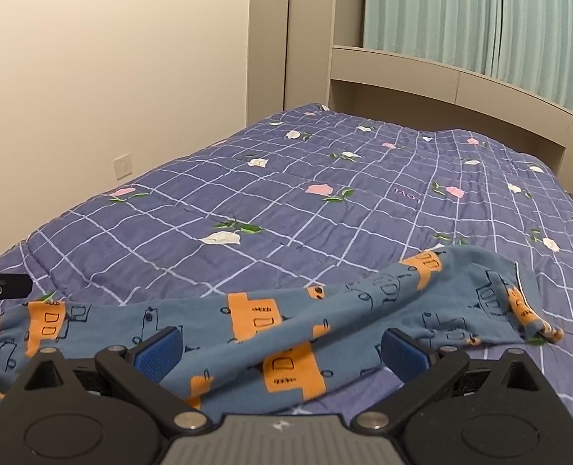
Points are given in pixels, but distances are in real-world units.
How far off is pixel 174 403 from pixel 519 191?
31.03 inches

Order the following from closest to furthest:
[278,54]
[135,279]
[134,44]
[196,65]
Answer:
1. [135,279]
2. [134,44]
3. [196,65]
4. [278,54]

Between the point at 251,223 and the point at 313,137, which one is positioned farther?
the point at 313,137

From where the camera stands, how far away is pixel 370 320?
9.92 inches

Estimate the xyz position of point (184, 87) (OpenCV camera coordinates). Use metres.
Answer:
(-0.502, -0.734, 1.376)

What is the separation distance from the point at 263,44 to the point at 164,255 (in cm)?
172.2

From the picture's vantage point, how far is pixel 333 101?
165.2 centimetres

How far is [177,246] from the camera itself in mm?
356

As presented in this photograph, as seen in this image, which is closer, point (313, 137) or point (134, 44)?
point (313, 137)

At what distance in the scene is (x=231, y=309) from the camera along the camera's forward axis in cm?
27.0

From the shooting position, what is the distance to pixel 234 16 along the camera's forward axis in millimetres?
1463

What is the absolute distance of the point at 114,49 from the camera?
3.166ft

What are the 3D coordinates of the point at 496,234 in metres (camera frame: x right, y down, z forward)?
(0.320, -0.004, 0.395)

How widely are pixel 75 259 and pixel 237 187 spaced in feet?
0.91

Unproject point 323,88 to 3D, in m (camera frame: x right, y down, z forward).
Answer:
(0.206, -0.805, 1.596)

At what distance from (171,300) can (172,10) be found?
145.9 centimetres

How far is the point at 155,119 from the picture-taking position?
4.242 ft

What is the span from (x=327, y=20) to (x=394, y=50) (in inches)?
22.03

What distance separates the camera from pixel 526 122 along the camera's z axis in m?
1.14

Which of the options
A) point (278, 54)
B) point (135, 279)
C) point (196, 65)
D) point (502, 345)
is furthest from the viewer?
point (278, 54)

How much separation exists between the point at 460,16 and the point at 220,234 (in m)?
2.04

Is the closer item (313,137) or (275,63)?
(313,137)

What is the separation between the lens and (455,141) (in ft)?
2.89
